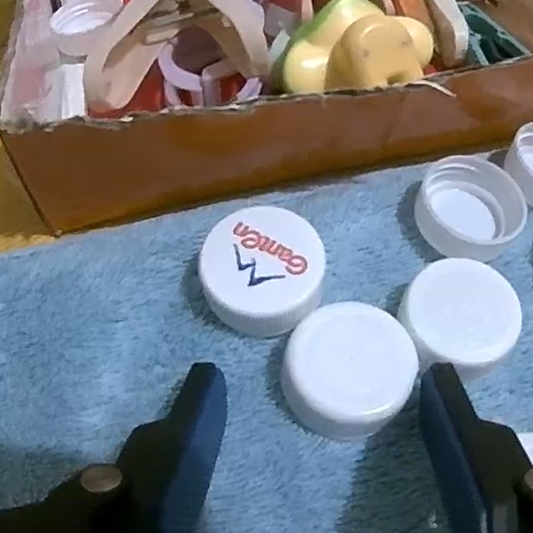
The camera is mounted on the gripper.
Is the plain white cap @ (347, 382) too wide to fit between the fingers when they open to 0.57 in?
A: No
B: Yes
B
Picture the camera frozen in place: which way must the plain white cap @ (347, 382) move to reach the horizontal centre of the image?
A: right
B: left
B
In the wrist camera image, which vertical direction is the orange cardboard box @ (321, 146) from the plain white cap @ (347, 382)? Pick down or up.
A: up
B: down
A
